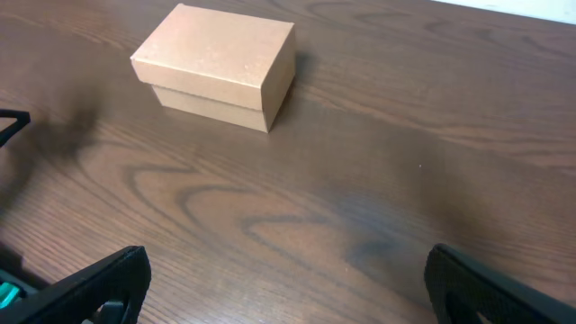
> Would moving the gripper 70 centimetres in its pointing direction leave it still before the box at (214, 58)?
(a) No
(b) Yes
(a) No
> so is the box left of the tool tip or what
(a) No
(b) Yes
(b) Yes
> From the gripper's perspective, how far above or below its aim is the box?
(a) 3 centimetres down
(b) 3 centimetres up
(b) 3 centimetres up
